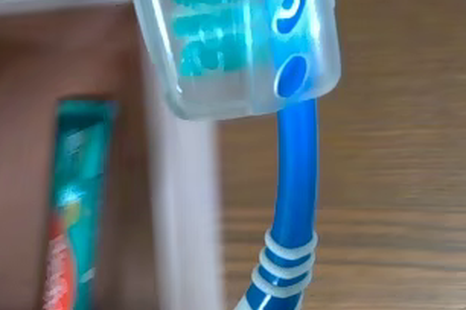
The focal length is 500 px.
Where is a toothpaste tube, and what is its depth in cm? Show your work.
Pixel: (86, 117)
Edge pixels: (48, 241), (96, 245)
Size in the image = sqrt((96 - 48)^2 + (245 - 241)^2) = 48 px
Physical size ≈ 2.3 cm
Depth = focal length * physical size / size in the image = 500 * 2.3 / 48 = 24.0 cm
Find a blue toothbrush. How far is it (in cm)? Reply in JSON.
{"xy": [268, 9], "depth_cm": 6.3}
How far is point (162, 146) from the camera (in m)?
0.166
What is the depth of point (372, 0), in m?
0.241
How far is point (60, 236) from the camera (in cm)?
24.3
